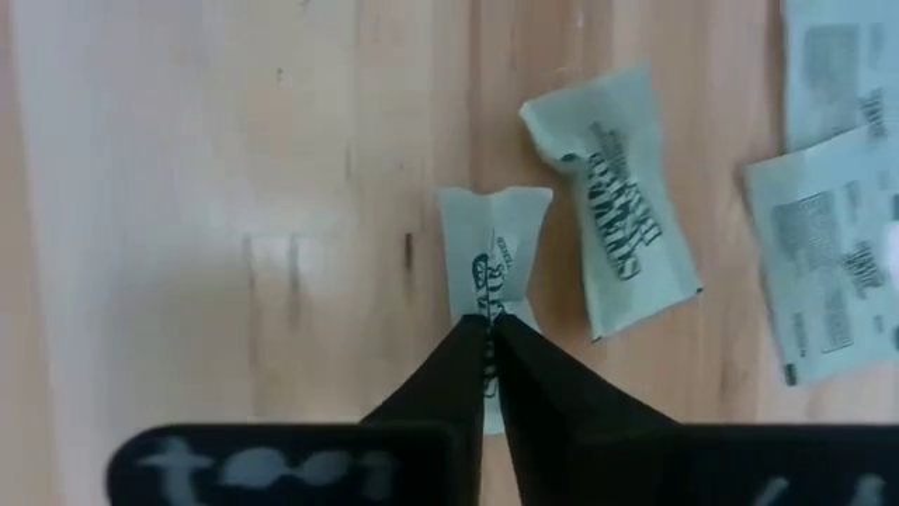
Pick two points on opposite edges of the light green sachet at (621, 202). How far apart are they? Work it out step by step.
True span ≈ 5.5 cm
Opposite edges: (583, 86), (657, 312)
Apparent span = √((657 − 583)² + (312 − 86)²) = 238 px
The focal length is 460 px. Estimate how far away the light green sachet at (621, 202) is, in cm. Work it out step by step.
Distance = focal length × true span ÷ apparent span = 460 × 5.5 ÷ 238 = 10.6 cm
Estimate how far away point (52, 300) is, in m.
0.095
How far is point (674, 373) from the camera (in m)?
0.113
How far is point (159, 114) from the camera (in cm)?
9.3
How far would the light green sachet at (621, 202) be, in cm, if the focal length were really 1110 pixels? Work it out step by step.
Distance = focal length × true span ÷ apparent span = 1110 × 5.5 ÷ 238 = 25.7 cm
